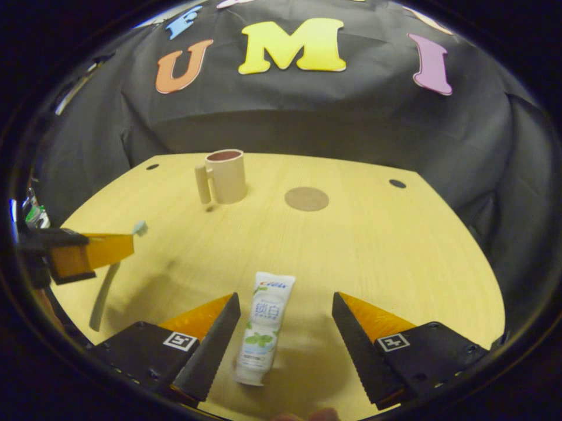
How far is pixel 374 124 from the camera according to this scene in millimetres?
464

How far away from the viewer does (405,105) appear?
381mm

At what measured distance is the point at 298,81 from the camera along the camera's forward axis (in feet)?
1.433

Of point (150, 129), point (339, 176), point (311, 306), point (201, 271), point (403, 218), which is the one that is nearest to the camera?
point (311, 306)

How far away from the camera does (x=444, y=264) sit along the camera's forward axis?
21.4cm

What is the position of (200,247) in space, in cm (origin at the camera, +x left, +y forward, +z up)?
(12.7, 27.0, -6.5)

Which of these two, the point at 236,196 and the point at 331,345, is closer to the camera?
the point at 331,345

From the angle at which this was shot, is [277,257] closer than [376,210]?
Yes

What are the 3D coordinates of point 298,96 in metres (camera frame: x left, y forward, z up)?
(-0.047, 0.466, 0.394)

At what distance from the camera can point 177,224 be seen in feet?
1.036

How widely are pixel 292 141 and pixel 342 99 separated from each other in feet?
0.746

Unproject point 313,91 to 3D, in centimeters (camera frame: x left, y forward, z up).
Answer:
(-9.1, 44.5, 40.5)

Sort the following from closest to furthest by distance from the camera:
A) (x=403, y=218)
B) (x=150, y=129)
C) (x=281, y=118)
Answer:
(x=403, y=218) → (x=281, y=118) → (x=150, y=129)

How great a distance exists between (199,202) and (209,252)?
15.9 centimetres

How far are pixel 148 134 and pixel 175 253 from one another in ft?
2.597

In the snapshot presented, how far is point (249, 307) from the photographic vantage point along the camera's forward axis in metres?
0.189

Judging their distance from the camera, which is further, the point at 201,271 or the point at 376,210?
the point at 376,210

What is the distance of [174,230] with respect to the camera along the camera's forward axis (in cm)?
30.2

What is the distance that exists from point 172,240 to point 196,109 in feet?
1.847

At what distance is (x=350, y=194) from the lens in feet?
1.311

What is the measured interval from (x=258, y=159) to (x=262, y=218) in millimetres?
327

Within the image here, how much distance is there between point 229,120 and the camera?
558 mm

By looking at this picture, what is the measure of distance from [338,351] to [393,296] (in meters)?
0.109
